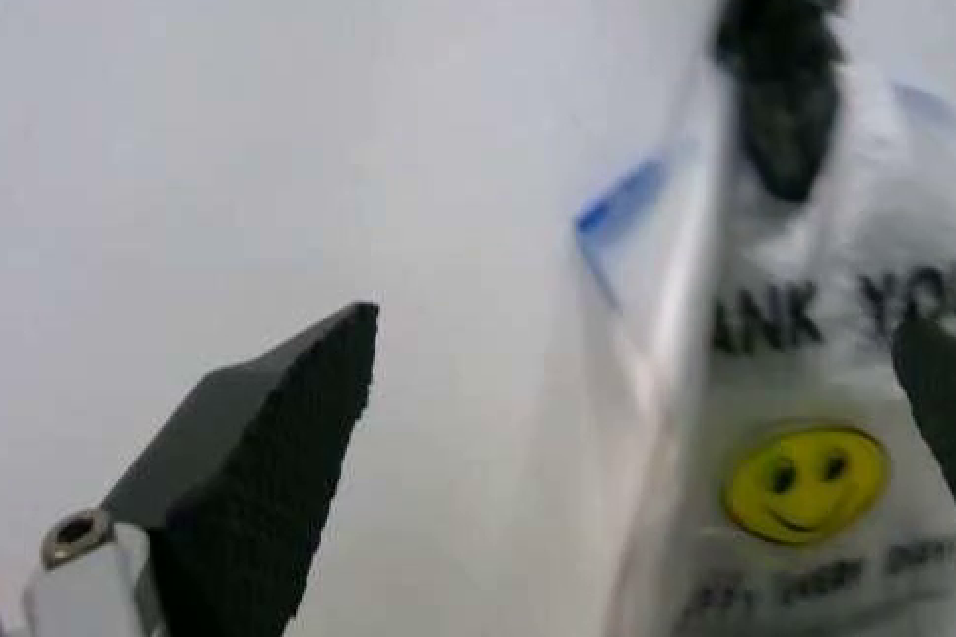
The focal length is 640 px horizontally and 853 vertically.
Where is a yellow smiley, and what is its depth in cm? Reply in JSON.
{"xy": [805, 484], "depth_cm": 41.1}
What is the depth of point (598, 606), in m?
0.431
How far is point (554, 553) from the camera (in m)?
0.420
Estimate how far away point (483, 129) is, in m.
0.373
